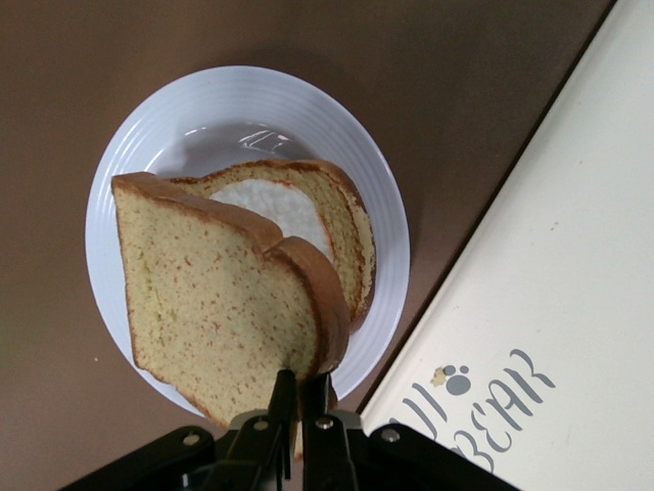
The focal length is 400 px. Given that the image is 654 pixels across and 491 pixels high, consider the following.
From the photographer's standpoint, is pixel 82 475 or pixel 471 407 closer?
pixel 471 407

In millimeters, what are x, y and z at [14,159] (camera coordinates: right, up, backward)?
(-257, 72, -321)

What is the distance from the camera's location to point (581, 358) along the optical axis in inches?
8.60

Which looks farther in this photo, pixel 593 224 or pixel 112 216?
pixel 112 216

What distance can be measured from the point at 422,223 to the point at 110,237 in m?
0.207

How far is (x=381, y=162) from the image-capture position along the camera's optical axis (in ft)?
0.692

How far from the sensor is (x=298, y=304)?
142mm

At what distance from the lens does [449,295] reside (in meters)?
0.234

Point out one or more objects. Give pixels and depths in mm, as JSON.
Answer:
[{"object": "fried egg", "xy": [277, 205], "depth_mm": 209}, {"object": "pale round plate", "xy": [204, 101], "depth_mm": 239}]

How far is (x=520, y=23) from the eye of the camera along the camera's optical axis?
21.0cm

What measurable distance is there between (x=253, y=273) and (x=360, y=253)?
0.227 feet

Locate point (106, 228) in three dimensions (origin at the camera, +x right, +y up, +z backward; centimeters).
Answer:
(-15.2, 1.2, -26.7)

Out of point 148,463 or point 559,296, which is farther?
point 559,296

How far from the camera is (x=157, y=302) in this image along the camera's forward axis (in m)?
0.197

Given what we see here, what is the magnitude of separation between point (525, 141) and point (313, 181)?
0.119 meters

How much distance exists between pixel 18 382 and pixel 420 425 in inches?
13.71

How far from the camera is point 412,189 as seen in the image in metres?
0.234

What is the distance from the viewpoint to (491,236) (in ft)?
0.738
